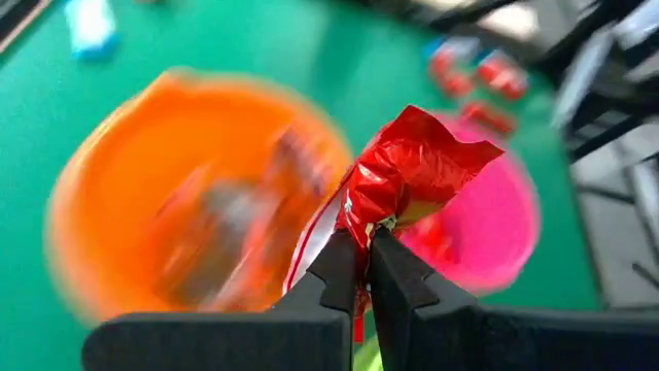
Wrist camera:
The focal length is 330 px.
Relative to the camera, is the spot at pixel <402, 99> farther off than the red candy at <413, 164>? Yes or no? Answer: Yes.
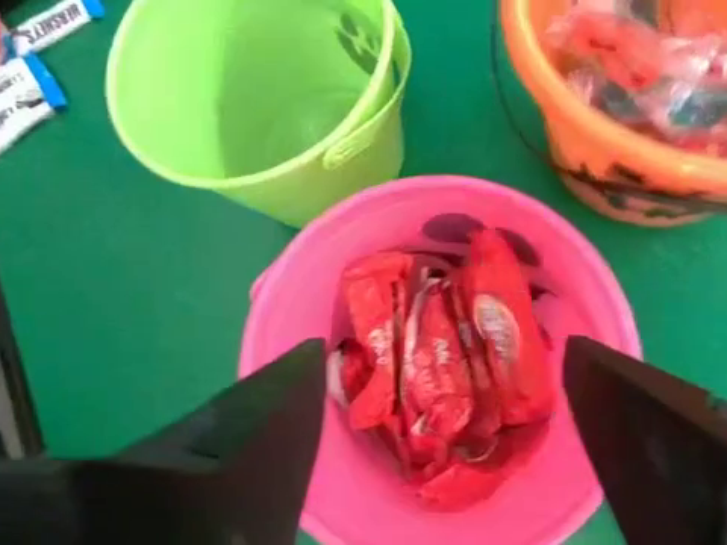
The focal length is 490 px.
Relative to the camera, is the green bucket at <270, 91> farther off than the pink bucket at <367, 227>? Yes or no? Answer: Yes.
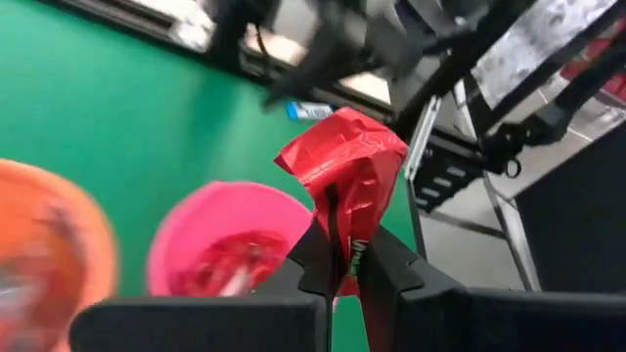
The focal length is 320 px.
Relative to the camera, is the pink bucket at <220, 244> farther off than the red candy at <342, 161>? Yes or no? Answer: Yes.
